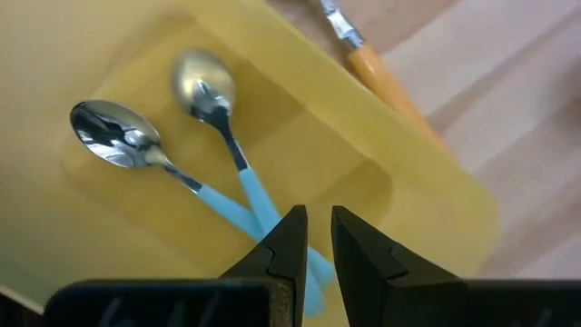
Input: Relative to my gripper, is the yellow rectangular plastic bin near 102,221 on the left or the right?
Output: left
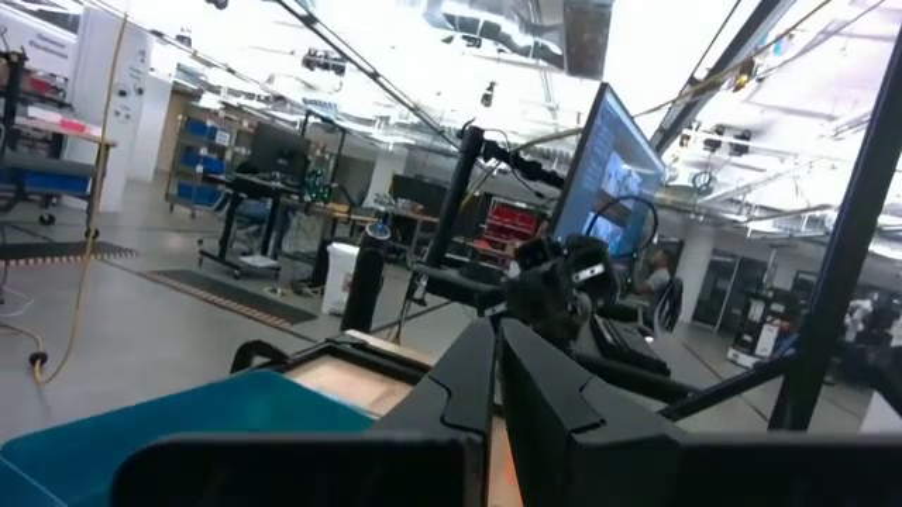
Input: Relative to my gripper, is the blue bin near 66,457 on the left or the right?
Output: left
